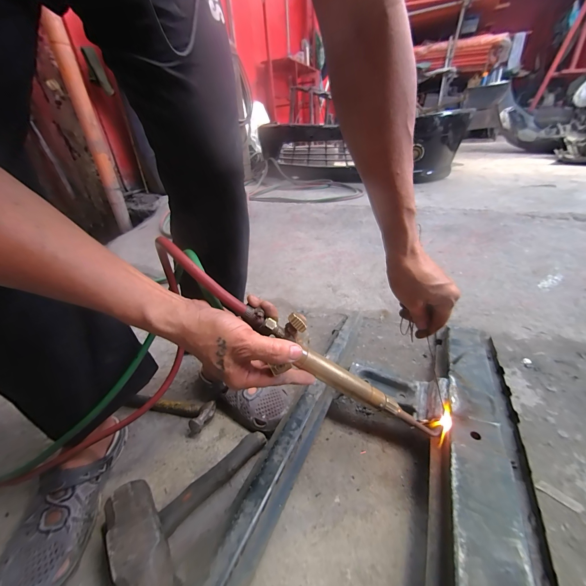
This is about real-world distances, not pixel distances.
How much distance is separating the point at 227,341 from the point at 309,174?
1958 mm

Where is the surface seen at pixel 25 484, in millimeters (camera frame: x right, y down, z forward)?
(-474, 340, 469)

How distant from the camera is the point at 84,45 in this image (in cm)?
136.5

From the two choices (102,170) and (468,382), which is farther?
(102,170)

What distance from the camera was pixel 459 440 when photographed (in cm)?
38.9

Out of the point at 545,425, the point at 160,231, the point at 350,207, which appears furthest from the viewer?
the point at 160,231

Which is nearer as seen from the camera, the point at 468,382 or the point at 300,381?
the point at 300,381

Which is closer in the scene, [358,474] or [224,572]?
[224,572]

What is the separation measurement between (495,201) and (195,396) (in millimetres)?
1500

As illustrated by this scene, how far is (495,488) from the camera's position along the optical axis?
33.0 cm

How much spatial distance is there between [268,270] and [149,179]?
129.4 cm

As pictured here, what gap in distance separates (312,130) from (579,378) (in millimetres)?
1776

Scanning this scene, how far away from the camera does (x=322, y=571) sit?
1.177 feet

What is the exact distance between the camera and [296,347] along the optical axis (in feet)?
0.890

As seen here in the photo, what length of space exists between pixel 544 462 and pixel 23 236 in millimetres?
767

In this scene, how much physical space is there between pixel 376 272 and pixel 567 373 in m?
0.534

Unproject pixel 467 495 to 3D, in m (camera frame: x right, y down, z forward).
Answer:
(0.217, 0.252, 0.328)

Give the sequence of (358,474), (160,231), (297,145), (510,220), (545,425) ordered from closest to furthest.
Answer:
1. (358,474)
2. (545,425)
3. (510,220)
4. (160,231)
5. (297,145)

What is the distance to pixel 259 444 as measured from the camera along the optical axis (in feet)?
1.605

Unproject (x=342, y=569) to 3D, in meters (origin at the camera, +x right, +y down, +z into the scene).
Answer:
(0.068, 0.375, 0.359)

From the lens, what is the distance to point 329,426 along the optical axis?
1.742ft

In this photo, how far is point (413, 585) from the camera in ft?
1.126

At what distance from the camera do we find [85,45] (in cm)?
136.8
